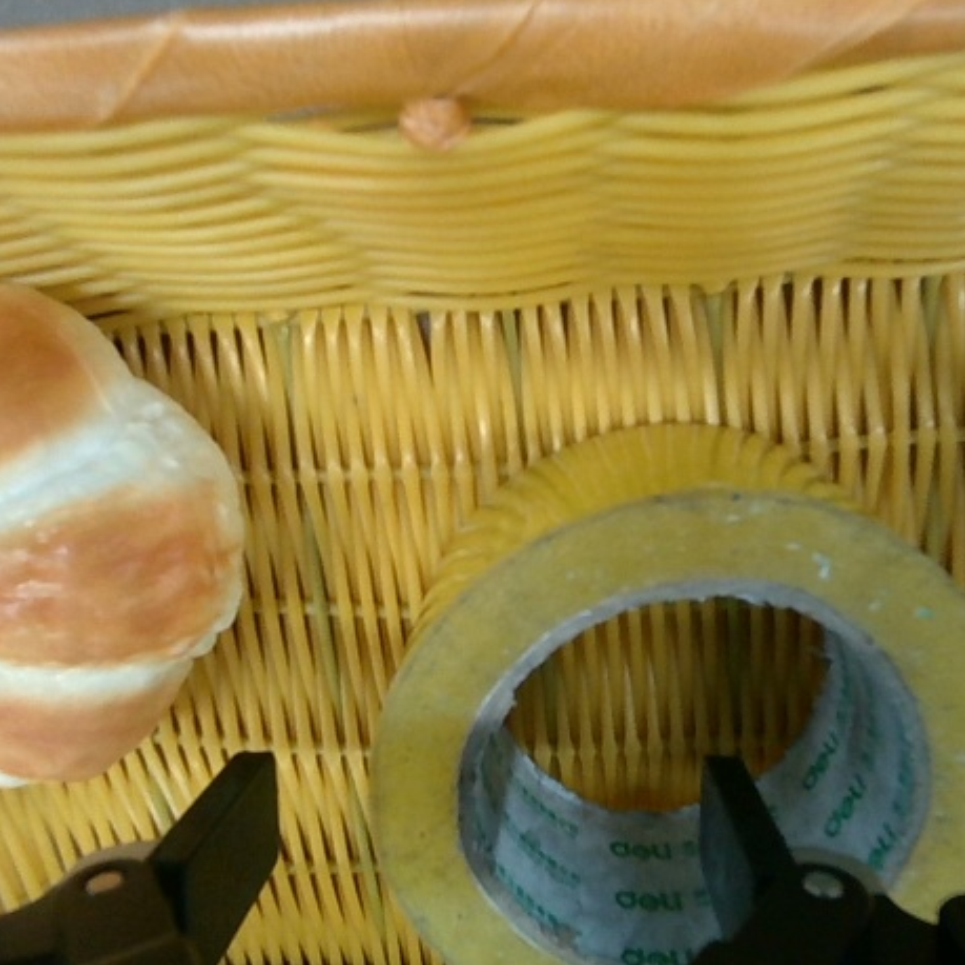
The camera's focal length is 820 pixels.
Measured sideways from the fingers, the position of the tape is 48 mm right.
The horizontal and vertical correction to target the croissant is 69 mm left and 58 mm up.
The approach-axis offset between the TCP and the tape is 25 mm.
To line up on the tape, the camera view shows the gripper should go up.
